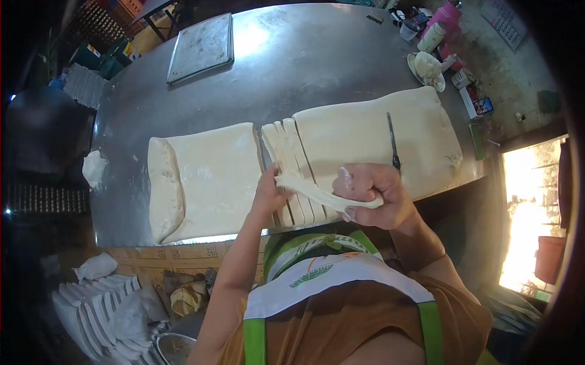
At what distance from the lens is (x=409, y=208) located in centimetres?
22.1

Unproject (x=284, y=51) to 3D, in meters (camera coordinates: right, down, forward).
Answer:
(-0.010, -0.562, 0.641)

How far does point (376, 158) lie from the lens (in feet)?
1.89

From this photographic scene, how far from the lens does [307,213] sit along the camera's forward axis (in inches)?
22.93

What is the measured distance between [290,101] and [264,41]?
14.45 inches

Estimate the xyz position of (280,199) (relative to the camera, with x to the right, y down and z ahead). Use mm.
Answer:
(-18, 41, 553)

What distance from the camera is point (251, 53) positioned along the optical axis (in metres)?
0.66

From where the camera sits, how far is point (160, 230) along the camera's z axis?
575 millimetres

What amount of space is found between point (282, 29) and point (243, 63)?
0.27 m

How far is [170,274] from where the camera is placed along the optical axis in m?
1.43

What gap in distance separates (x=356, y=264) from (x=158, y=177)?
695 mm

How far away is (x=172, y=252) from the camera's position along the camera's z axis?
1.47 m

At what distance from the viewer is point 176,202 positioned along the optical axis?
583 mm

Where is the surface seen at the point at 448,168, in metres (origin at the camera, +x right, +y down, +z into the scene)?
(0.711, -0.077, 0.591)

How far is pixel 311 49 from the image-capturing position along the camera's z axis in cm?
62.6
